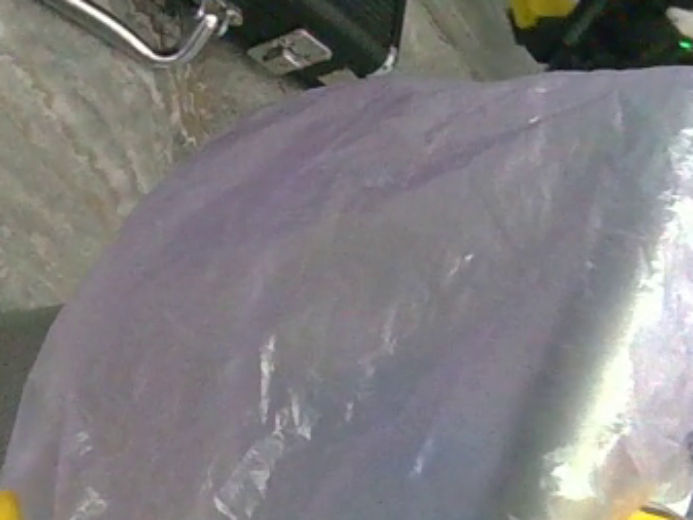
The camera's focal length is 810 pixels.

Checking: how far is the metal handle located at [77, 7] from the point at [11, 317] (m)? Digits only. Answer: 0.141
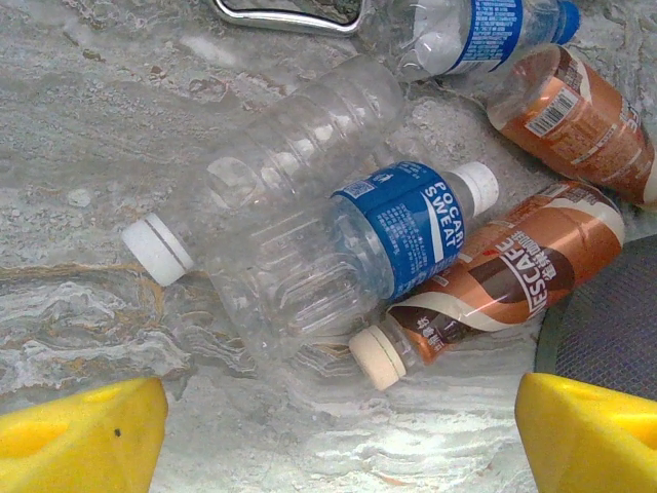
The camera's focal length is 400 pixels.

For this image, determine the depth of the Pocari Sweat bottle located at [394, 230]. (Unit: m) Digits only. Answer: 0.186
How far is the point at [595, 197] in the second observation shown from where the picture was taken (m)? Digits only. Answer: 0.222
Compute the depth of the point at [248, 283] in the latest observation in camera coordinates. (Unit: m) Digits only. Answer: 0.180
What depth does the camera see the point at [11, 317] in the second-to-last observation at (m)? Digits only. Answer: 0.309
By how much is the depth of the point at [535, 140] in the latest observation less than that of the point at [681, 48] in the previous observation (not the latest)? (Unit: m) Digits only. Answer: 0.249
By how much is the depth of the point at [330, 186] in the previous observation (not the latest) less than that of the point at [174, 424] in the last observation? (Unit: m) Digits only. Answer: 0.111
